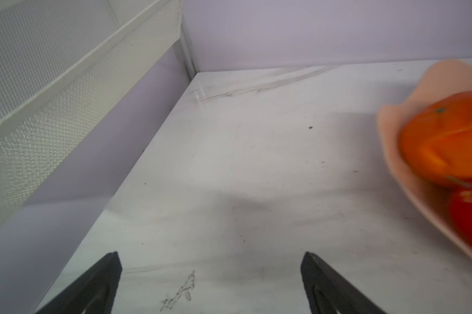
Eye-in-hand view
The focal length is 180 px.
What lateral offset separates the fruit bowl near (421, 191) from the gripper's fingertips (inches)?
right by 7.1 inches
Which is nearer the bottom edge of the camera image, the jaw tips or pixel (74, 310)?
pixel (74, 310)
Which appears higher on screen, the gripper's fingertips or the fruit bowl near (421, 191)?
the fruit bowl near (421, 191)
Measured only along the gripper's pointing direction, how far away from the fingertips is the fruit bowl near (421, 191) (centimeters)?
approximately 6.5 centimeters
